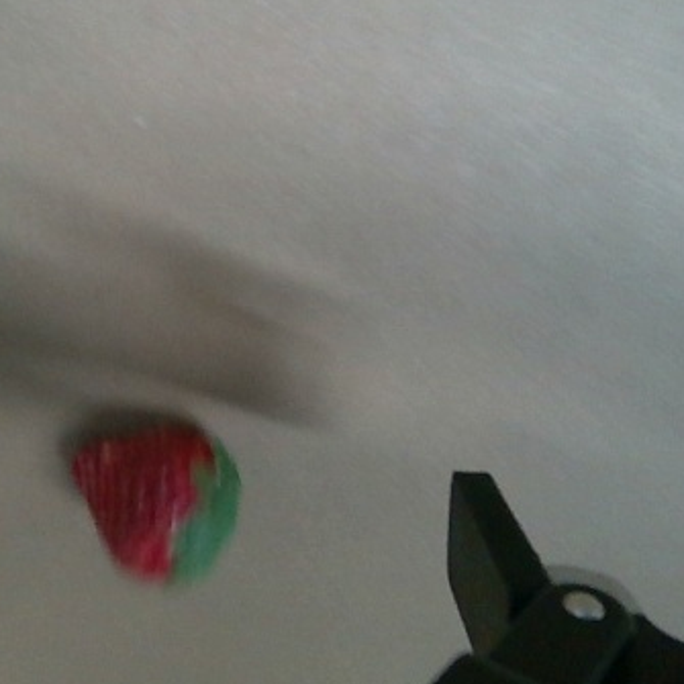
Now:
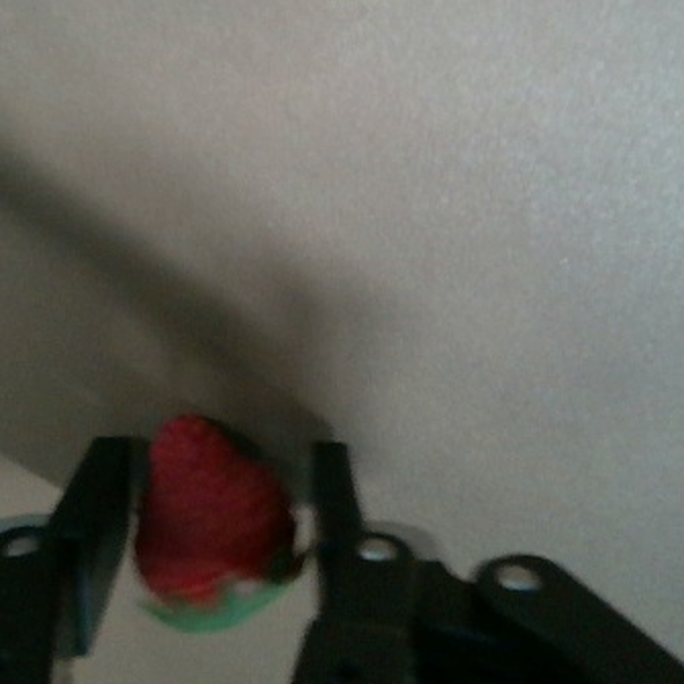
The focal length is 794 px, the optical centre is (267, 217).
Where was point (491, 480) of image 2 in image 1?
[413, 544]
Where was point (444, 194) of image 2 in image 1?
[316, 344]
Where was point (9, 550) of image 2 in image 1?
on the gripper
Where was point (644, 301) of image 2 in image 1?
[492, 382]
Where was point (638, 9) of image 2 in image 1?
[425, 179]
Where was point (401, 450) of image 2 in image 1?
[336, 538]
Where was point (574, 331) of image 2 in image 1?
[445, 418]
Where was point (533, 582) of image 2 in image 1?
on the gripper
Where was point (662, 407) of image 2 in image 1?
[529, 456]
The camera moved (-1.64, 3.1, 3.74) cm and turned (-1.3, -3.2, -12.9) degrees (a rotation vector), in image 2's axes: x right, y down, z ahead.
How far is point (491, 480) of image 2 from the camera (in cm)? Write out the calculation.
Same point in image 1: (413, 544)
Lens distortion: small
Corrected for the turn = (413, 544) rotated by (1.3, 3.2, 12.9) degrees = (382, 555)
Disparity in x = 382 - 491 = -109 px
Pixels from centre = 382 - 267 = 115 px
Depth = (focal length × move right - pixels from centre × move ahead) / disparity = (794 × (-1.64) - 115 × 3.74) / (-109) = (-1302.16 - 430.1) / (-109) = -1732.26 / (-109) = 15.9 cm
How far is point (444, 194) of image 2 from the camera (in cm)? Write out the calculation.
Same point in image 1: (316, 344)
Lens distortion: small
Corrected for the turn = (316, 344) rotated by (1.3, 3.2, 12.9) degrees = (332, 339)
Disparity in y = 339 - 194 = 145 px
Pixels from centre = 339 - 217 = 122 px
Depth = (focal length × move down - pixels from centre × move ahead) / disparity = (794 × 3.1 - 122 × 3.74) / 145 = (2461.4 - 456.28) / 145 = 2005.12 / 145 = 13.8 cm
